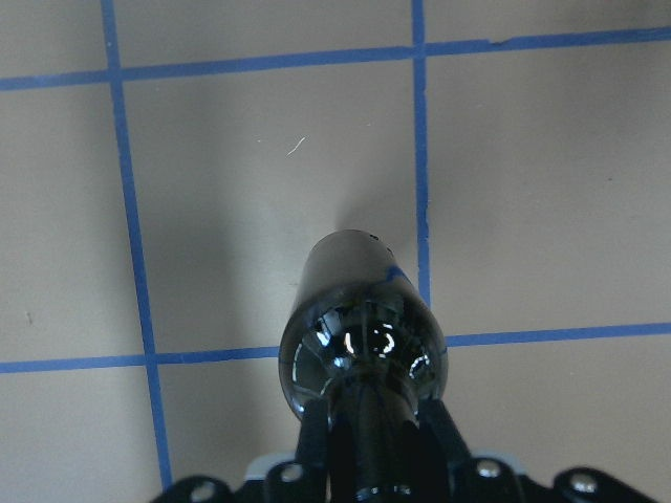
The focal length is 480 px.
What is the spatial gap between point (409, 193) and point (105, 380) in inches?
12.34

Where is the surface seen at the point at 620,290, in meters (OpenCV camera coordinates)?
(0.235, 0.036, 0.408)

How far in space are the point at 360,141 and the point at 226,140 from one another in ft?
0.354

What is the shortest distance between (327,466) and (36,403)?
426 mm

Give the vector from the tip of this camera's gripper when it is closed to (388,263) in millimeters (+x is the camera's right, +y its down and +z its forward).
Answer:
(15, -52, 103)

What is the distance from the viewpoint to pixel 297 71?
1.255ft

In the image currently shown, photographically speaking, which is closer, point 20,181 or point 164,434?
point 20,181

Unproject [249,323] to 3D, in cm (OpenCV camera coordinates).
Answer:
(-8.0, 6.5, 41.9)

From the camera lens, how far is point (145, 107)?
38.9 cm

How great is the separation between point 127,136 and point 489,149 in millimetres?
293

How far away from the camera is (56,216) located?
406mm

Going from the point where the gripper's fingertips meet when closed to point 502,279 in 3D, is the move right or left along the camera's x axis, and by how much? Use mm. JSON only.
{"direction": "right", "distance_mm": 125}

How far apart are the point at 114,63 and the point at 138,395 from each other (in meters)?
0.283

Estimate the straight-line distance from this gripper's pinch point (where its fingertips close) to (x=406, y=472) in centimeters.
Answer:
3.9

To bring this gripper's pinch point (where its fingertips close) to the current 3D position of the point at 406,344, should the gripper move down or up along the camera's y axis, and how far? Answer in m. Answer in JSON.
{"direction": "up", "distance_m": 0.022}

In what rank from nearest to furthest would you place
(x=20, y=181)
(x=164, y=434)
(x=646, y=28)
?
1. (x=646, y=28)
2. (x=20, y=181)
3. (x=164, y=434)

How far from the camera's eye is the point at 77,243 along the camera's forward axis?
0.409 meters

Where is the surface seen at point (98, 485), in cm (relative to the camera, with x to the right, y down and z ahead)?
(-22.6, 22.1, 44.8)

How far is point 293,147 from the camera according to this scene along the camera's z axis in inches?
15.46

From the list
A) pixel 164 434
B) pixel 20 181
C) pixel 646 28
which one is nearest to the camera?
pixel 646 28

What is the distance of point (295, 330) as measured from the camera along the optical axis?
0.662 feet

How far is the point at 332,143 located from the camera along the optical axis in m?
0.391

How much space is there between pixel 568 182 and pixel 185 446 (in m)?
0.405

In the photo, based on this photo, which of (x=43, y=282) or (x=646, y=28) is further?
(x=43, y=282)

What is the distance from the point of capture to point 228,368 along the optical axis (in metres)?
0.426

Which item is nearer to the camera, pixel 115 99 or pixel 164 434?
pixel 115 99

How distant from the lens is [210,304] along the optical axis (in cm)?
41.6
